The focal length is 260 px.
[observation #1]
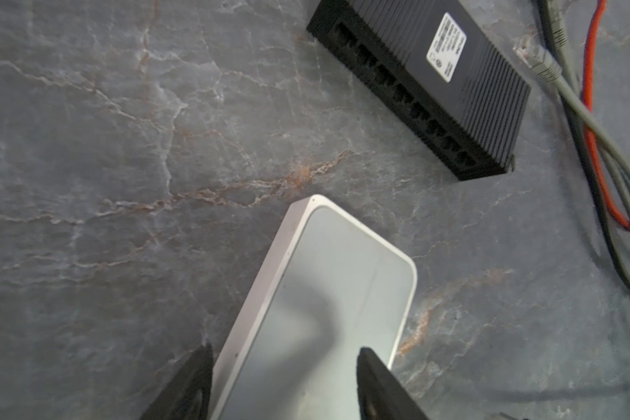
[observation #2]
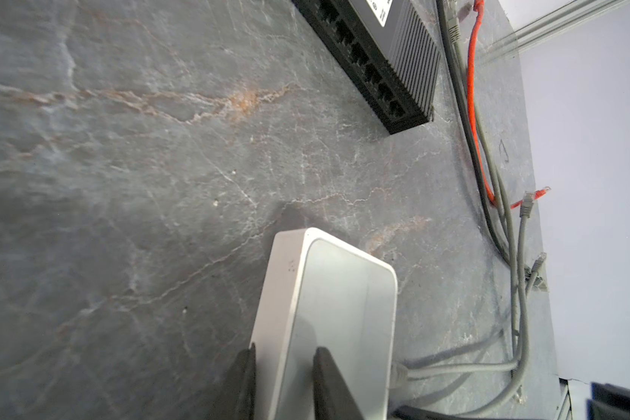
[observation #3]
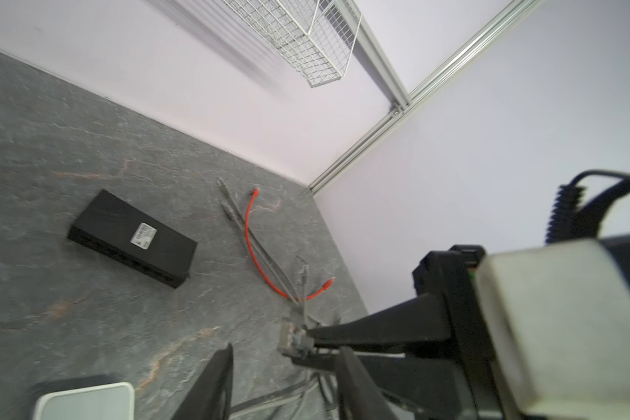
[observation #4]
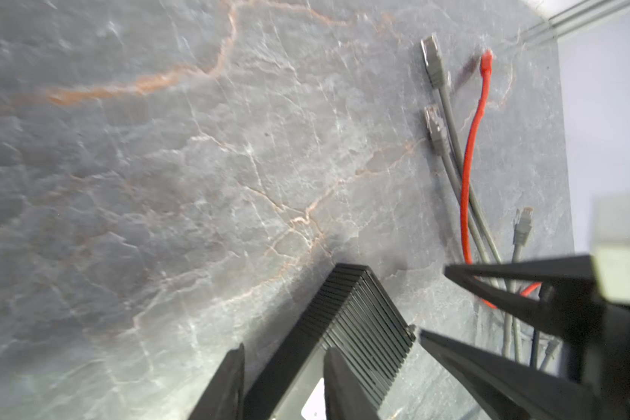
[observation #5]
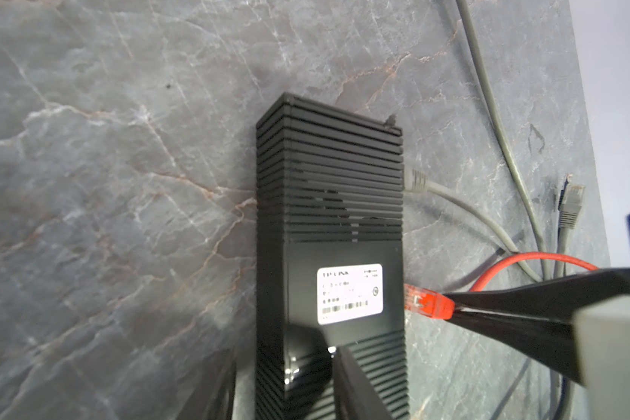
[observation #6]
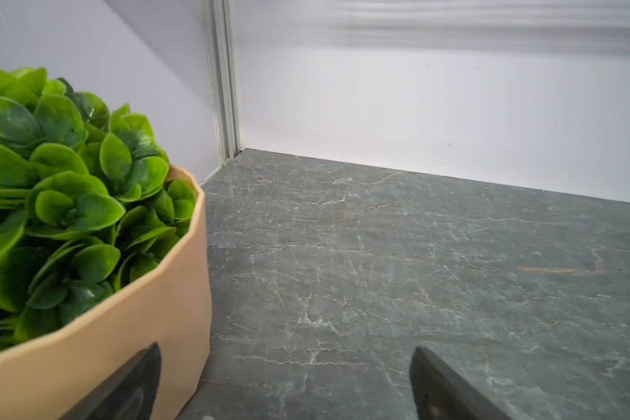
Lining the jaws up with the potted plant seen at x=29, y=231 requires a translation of nine centimetres to the left and four centimetres up.
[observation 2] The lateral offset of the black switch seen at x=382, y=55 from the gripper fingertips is six centimetres to the right.
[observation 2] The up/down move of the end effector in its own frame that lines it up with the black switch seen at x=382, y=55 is ten centimetres up.
